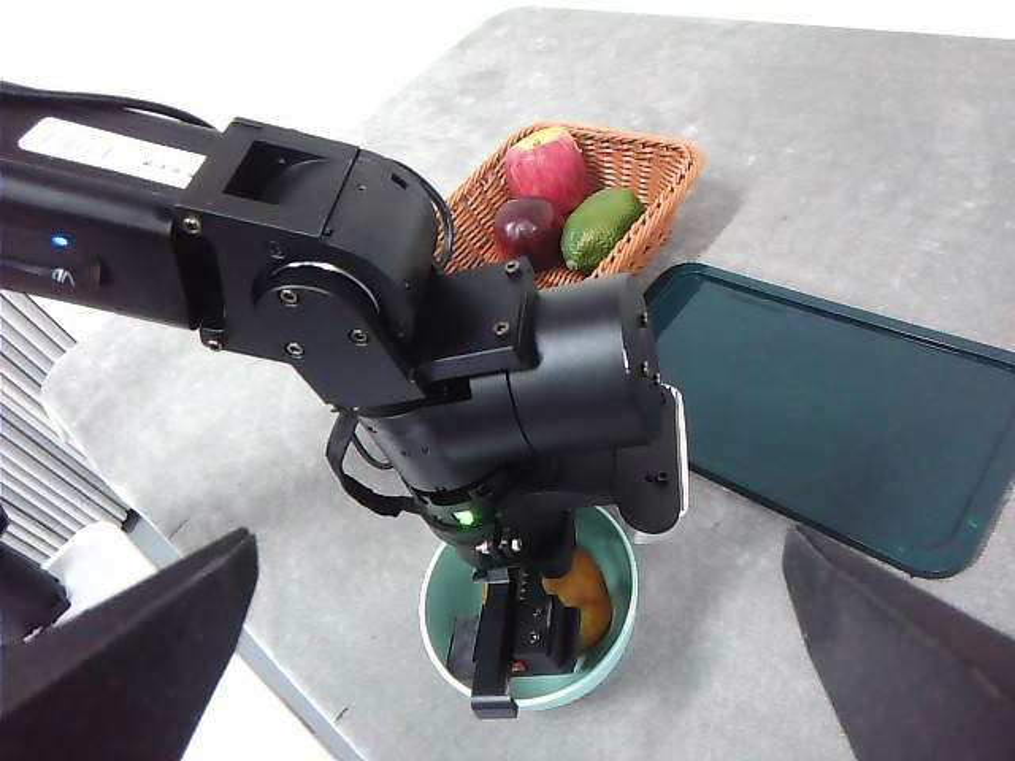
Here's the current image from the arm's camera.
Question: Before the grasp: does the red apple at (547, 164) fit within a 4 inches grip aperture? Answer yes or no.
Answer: yes

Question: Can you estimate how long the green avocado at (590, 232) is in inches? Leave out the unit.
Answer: 3

